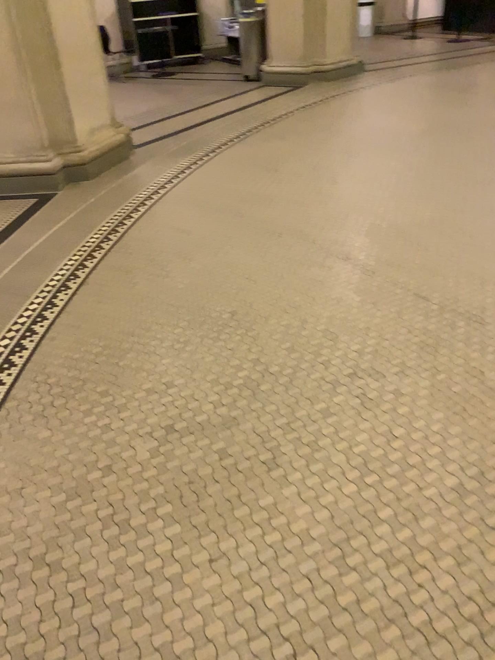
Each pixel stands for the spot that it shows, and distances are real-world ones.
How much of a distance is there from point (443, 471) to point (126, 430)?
1035 millimetres

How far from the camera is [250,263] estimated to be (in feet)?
9.63

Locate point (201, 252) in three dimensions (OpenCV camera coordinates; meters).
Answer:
(-0.26, -0.40, 3.09)

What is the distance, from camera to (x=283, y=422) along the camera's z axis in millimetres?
1865

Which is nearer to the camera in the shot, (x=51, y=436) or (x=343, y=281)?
(x=51, y=436)

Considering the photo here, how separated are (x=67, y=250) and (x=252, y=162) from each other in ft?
6.13

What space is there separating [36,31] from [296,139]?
88.4 inches

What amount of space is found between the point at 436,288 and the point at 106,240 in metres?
1.95

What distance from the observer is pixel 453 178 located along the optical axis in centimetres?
385

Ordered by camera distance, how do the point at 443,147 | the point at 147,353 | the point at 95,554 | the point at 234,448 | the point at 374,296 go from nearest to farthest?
the point at 95,554 → the point at 234,448 → the point at 147,353 → the point at 374,296 → the point at 443,147

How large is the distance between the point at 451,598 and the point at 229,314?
1486 millimetres

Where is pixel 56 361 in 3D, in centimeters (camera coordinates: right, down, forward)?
(-79, 16, 227)

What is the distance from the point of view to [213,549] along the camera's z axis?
1464mm

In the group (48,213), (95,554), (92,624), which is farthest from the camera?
(48,213)

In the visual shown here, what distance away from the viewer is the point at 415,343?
2.19 m

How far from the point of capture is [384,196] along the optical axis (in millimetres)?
3645

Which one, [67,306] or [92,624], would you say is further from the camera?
[67,306]

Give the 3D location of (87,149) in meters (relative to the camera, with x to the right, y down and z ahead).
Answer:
(-1.32, -1.44, 4.53)

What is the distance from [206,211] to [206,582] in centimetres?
266

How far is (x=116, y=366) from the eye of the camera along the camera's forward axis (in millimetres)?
2203

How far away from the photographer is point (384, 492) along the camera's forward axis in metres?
1.58

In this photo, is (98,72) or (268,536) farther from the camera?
(98,72)

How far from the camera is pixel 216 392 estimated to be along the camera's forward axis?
2.03 m
